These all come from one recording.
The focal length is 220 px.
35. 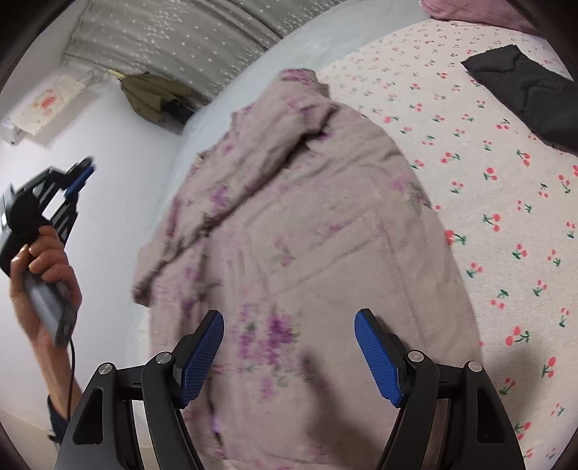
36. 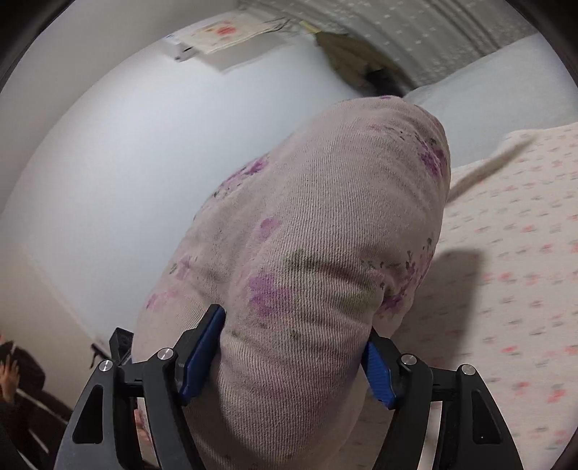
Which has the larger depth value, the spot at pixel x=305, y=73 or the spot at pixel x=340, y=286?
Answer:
the spot at pixel x=305, y=73
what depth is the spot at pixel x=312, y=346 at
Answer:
86 millimetres
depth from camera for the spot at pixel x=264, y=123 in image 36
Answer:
1331 millimetres
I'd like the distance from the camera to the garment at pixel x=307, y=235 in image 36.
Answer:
93 millimetres
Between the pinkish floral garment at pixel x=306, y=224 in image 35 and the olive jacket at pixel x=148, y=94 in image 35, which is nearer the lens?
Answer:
the pinkish floral garment
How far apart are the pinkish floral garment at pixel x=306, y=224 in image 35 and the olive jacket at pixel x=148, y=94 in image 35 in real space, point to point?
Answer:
2267 millimetres
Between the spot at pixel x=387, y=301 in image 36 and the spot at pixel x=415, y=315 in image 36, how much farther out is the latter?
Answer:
144 millimetres
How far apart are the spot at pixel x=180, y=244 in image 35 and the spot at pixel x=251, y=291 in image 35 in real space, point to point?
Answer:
274 millimetres
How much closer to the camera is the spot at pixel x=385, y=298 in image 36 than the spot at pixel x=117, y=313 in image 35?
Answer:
1064 millimetres
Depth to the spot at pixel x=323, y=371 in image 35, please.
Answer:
150 millimetres
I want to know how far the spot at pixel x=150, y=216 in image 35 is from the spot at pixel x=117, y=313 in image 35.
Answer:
827 millimetres
